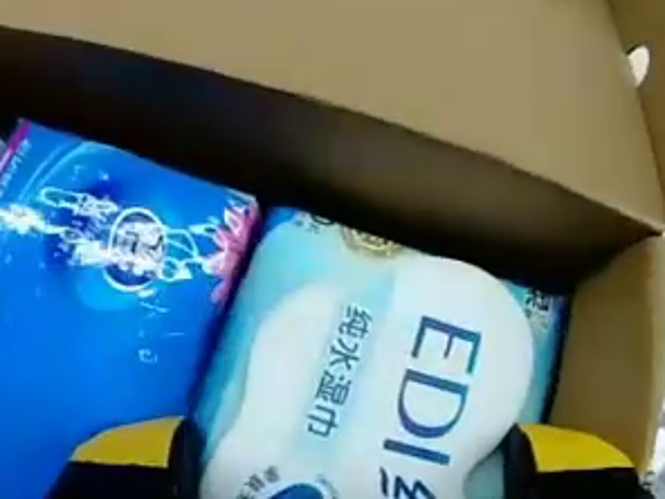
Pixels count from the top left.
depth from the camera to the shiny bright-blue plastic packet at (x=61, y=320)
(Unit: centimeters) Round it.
About 11 centimeters

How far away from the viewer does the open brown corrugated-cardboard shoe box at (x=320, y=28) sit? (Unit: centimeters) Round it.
About 12 centimeters

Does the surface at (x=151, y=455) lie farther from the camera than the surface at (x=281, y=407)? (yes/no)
No

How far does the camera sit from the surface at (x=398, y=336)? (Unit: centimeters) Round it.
About 12 centimeters

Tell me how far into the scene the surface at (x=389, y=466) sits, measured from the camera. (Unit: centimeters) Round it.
About 10 centimeters

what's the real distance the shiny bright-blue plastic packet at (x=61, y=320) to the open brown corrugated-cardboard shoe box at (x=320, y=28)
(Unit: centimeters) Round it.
About 11 centimeters

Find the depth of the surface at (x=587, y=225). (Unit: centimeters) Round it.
About 11 centimeters

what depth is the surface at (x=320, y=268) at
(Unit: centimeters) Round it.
About 12 centimeters

